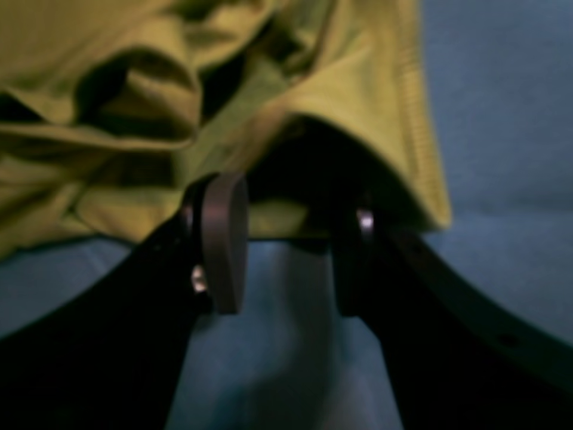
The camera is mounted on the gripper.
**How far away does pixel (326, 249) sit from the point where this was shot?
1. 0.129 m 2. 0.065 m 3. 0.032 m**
1. 0.129 m

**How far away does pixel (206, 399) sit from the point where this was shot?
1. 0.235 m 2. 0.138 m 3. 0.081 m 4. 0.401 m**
2. 0.138 m

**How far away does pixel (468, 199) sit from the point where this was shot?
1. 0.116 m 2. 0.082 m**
1. 0.116 m

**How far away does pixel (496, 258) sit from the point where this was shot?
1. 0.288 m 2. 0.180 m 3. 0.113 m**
3. 0.113 m

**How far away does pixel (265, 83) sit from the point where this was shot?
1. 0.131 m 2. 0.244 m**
1. 0.131 m

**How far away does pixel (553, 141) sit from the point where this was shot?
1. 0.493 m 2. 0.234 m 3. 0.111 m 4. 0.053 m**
3. 0.111 m

